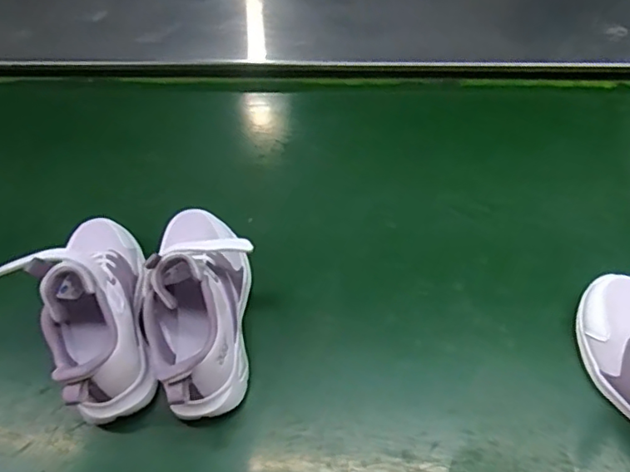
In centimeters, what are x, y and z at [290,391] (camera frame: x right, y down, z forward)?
(-2.1, 14.0, 50.9)

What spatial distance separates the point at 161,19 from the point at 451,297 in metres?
0.582

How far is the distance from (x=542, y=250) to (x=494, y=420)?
17.7 centimetres

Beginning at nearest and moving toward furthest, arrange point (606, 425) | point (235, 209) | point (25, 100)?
point (606, 425), point (235, 209), point (25, 100)

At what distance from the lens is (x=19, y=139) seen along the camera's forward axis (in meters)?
0.705

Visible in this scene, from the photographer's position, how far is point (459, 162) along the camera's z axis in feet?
2.043

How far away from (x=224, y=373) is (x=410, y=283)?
0.193m

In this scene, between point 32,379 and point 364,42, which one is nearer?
point 32,379

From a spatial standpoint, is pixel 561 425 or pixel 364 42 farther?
pixel 364 42

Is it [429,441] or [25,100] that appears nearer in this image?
[429,441]

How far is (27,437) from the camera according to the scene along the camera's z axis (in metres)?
0.521

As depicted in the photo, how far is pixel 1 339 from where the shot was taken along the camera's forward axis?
576 millimetres

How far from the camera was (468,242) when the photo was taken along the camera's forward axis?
1.841 ft

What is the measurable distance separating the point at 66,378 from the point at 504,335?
36.8 cm

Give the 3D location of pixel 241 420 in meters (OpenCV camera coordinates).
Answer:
(-0.065, 0.165, 0.511)

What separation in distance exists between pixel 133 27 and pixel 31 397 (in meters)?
0.520

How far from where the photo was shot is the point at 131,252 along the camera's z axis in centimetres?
57.9

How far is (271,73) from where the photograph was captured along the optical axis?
72.0 centimetres

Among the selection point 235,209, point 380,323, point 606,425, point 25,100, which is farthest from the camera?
point 25,100

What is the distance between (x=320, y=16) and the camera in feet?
2.539

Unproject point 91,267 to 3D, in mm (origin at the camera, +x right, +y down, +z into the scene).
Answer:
(-191, 28, 499)

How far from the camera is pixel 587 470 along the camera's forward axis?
1.432 ft

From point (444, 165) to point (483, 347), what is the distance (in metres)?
0.216
